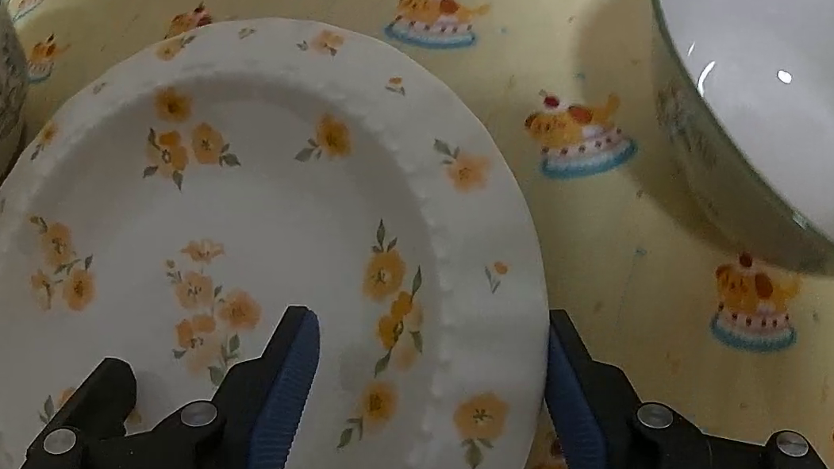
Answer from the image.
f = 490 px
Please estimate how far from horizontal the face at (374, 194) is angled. 45°.
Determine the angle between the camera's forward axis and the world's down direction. 21°.
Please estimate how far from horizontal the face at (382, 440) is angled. 45°.
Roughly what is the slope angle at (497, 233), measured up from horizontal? 2°.
